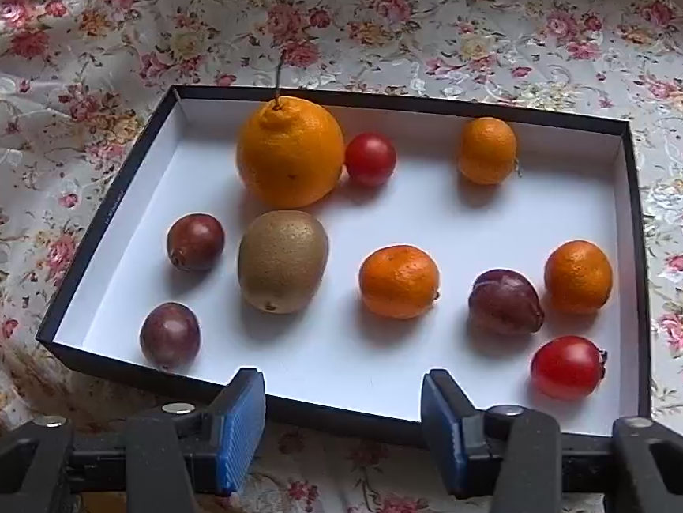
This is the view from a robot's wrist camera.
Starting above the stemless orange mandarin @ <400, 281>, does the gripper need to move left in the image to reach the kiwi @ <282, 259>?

yes

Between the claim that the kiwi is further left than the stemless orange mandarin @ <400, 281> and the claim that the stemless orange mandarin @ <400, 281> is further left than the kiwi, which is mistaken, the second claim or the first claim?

the second claim

